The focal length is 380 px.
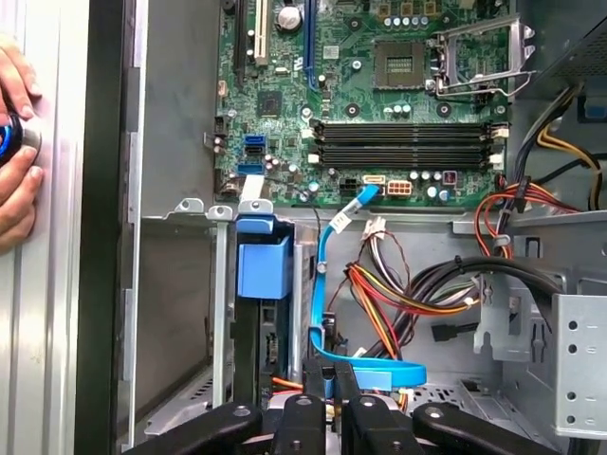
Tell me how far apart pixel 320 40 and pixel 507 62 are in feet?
0.499

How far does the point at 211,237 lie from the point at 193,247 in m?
0.038

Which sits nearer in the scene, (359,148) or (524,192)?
(524,192)

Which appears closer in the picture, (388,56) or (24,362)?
(388,56)

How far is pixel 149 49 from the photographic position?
0.234 meters

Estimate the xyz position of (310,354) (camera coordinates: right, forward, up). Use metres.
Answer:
(0.005, 0.241, -0.078)

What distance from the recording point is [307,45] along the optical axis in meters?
0.312

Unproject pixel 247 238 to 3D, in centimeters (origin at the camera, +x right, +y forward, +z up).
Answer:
(-2.8, 18.4, -0.3)

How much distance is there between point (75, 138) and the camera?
37.0cm

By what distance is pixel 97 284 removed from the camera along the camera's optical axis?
6.91 inches

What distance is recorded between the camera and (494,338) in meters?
0.257

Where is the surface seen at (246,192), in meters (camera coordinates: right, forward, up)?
(-0.040, 0.264, 0.028)

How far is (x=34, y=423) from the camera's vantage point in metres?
0.370

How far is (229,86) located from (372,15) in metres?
0.135

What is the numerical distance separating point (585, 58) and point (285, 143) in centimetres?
21.6

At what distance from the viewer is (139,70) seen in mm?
180

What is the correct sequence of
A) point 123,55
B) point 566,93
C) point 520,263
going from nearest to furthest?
point 123,55, point 520,263, point 566,93

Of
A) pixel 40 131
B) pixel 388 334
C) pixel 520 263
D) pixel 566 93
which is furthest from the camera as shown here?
pixel 40 131

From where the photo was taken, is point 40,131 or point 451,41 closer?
point 451,41

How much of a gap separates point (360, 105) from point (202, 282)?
0.201 m

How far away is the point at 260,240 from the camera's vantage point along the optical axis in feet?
0.603

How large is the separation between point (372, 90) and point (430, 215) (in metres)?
0.115

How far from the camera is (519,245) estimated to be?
0.949 ft
